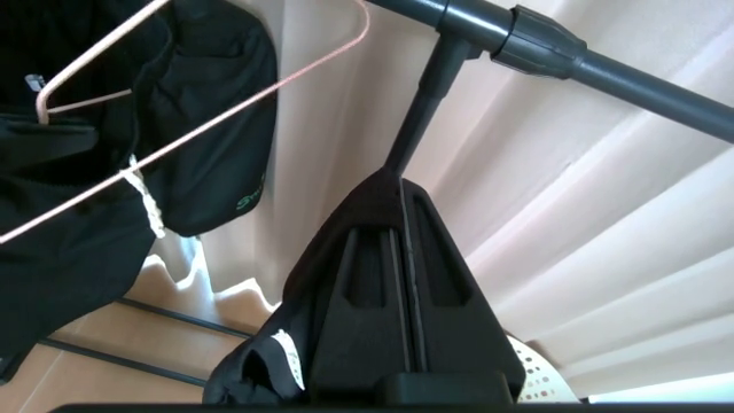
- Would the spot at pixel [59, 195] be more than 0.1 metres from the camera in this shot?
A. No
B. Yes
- B. Yes
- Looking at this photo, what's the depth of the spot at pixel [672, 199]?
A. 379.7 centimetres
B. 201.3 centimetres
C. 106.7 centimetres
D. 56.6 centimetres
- D. 56.6 centimetres
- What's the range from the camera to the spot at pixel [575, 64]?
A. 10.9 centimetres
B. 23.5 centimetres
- B. 23.5 centimetres
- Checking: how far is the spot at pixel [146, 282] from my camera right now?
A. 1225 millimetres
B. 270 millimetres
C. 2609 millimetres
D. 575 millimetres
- A. 1225 millimetres
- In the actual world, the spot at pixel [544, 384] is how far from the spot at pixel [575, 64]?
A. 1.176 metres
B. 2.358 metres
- A. 1.176 metres
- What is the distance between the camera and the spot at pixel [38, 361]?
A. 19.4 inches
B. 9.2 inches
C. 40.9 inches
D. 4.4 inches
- C. 40.9 inches
